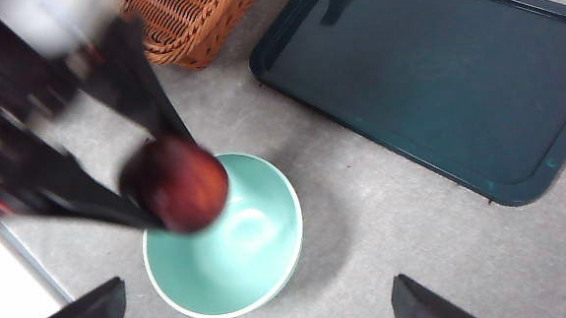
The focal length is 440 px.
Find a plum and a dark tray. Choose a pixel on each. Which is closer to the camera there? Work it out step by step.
Plum: pixel (175, 183), depth ≈ 22.4 cm
Dark tray: pixel (418, 77), depth ≈ 36.2 cm
Comparison: 22.4 < 36.2
Closer to the camera: plum
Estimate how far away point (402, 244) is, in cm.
32.3
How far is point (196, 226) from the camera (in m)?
0.236
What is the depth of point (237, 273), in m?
0.354
